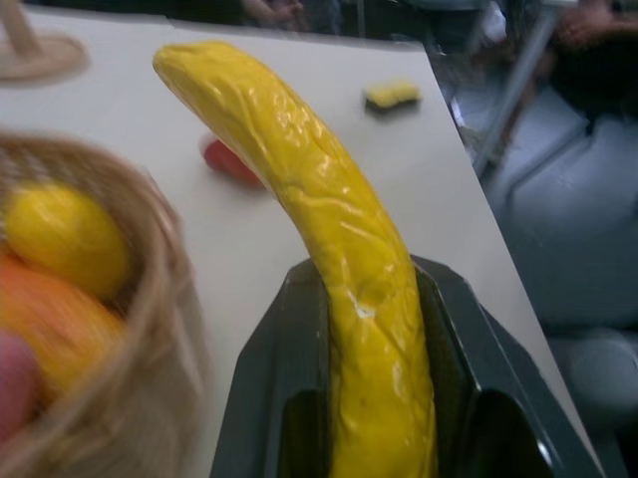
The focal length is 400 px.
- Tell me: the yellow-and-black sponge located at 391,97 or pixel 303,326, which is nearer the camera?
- pixel 303,326
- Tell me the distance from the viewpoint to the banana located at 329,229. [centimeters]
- 7.3 cm
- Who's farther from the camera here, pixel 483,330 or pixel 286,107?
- pixel 286,107
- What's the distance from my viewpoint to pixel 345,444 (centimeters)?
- 6.0 cm
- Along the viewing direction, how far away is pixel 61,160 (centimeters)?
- 21.9 cm
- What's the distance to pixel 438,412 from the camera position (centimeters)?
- 6.2 cm
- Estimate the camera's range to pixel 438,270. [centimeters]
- 7.5 cm
